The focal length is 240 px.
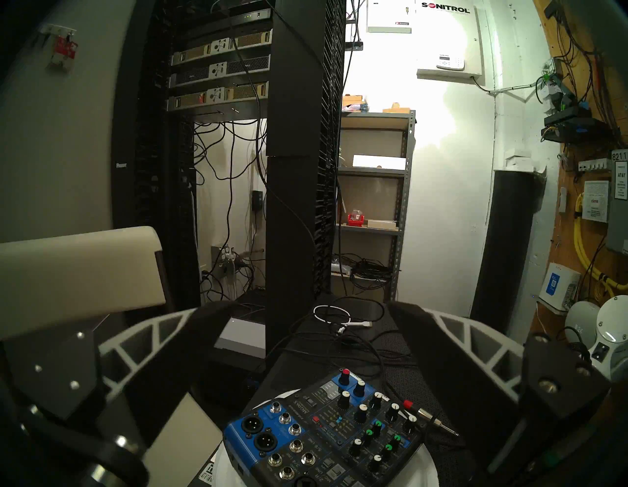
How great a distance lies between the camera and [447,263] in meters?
1.724

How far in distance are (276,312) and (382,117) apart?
1325 mm

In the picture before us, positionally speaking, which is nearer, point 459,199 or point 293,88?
point 293,88

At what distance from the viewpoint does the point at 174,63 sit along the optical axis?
75.6 cm

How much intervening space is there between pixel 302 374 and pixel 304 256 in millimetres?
304

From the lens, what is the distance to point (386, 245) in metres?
1.770

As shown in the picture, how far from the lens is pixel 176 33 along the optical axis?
0.733 meters

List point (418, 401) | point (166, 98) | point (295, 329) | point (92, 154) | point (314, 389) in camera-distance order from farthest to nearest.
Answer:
1. point (166, 98)
2. point (92, 154)
3. point (295, 329)
4. point (418, 401)
5. point (314, 389)

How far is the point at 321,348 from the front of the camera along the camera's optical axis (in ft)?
1.519

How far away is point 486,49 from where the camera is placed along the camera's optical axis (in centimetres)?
135.5

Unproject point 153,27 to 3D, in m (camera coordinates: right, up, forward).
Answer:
(-0.579, 0.777, 0.656)

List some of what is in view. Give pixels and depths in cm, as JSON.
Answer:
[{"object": "jack socket", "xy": [295, 445], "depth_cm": 20.3}]

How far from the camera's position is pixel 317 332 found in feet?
1.682

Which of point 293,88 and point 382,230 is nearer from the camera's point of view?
point 293,88

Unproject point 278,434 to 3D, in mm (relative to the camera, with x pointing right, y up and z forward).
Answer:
(-34, -191, 213)

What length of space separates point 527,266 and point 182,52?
2117mm

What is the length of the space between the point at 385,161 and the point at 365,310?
3.776ft

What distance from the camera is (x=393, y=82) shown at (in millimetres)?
1612
